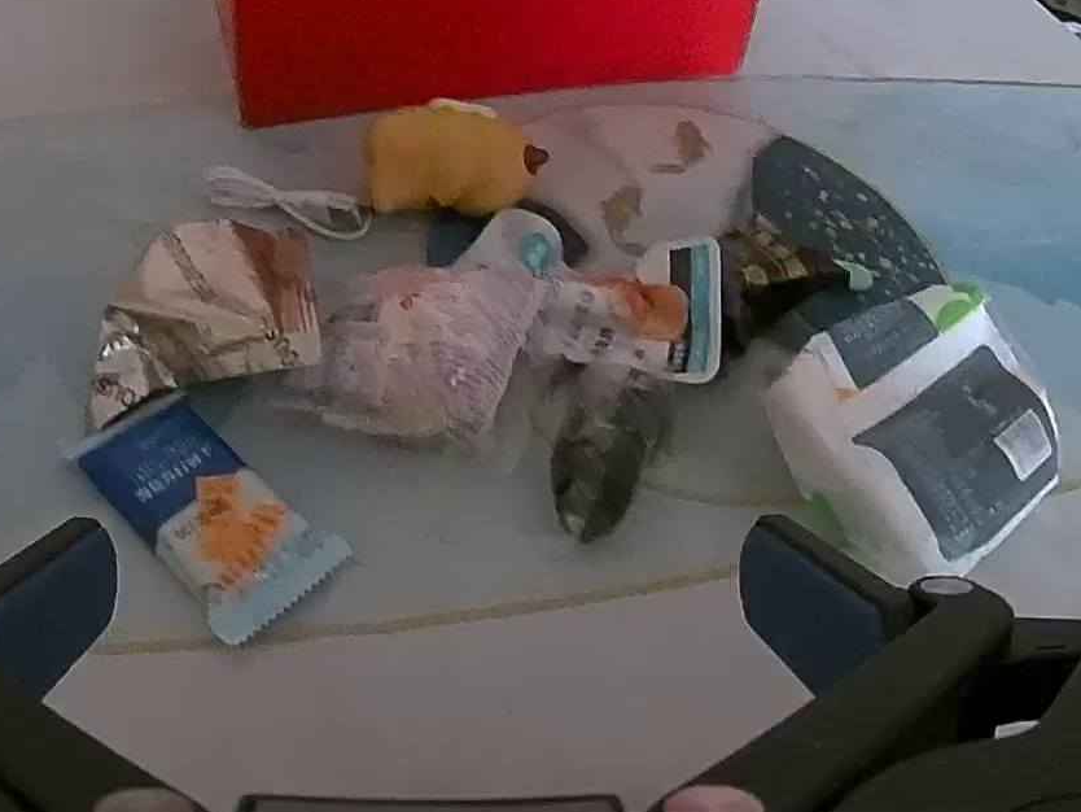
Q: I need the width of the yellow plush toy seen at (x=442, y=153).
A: 4.4 centimeters.
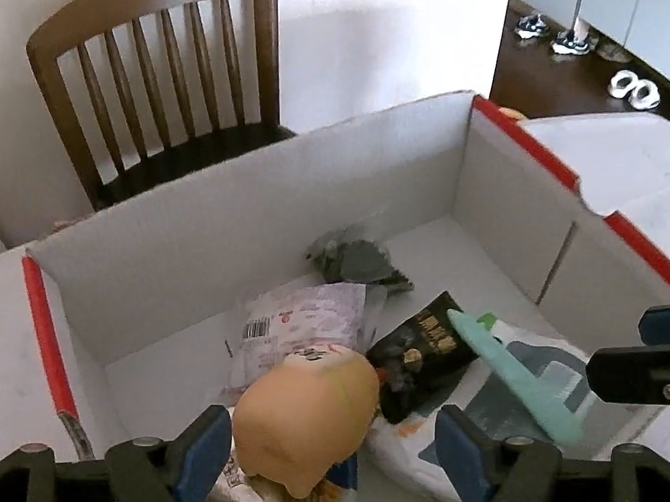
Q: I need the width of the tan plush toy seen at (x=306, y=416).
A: 4.7 centimeters.
